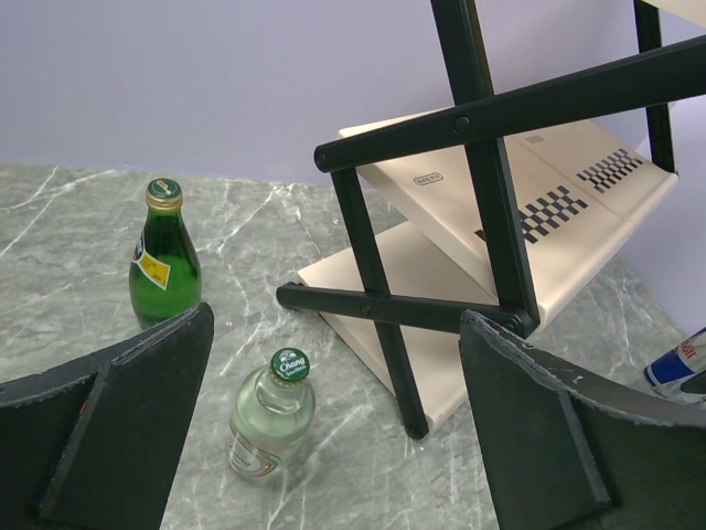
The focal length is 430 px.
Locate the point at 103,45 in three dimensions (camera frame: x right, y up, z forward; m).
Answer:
(-0.293, 0.262, 0.503)

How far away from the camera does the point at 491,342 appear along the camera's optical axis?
0.114 metres

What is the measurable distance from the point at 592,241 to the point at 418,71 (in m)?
0.371

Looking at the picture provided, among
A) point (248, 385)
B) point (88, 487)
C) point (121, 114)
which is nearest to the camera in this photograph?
point (88, 487)

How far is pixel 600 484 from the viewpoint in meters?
0.065

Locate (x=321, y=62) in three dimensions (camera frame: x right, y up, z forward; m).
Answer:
(-0.041, 0.281, 0.588)

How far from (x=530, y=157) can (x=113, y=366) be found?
505 millimetres

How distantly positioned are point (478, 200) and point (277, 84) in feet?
1.316

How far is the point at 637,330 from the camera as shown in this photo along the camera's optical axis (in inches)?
28.42

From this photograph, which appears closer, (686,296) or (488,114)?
(488,114)

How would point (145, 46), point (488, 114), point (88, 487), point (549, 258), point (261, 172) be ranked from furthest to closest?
point (261, 172), point (145, 46), point (549, 258), point (488, 114), point (88, 487)

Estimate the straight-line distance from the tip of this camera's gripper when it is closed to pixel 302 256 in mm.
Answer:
464

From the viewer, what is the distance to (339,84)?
619 mm

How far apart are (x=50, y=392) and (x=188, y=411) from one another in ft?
0.194

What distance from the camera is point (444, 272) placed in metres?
0.636

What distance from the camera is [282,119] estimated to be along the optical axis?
2.088 feet

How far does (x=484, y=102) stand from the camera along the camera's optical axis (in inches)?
10.51

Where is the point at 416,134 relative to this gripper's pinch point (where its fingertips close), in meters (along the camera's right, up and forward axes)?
(0.052, 0.113, 0.160)

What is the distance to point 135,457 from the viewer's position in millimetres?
99

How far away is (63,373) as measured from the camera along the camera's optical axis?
0.088m

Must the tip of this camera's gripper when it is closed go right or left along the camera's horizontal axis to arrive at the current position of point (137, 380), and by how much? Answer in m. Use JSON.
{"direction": "left", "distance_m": 0.044}

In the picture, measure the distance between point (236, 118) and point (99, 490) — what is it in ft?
1.967

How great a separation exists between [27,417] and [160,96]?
0.591 meters

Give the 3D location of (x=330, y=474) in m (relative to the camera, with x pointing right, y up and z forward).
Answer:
(-0.021, -0.202, 0.421)

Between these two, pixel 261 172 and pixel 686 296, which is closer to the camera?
pixel 261 172

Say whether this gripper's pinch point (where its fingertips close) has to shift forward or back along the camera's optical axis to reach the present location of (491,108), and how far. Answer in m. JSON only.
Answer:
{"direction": "forward", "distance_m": 0.115}

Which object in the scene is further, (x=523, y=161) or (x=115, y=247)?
(x=115, y=247)
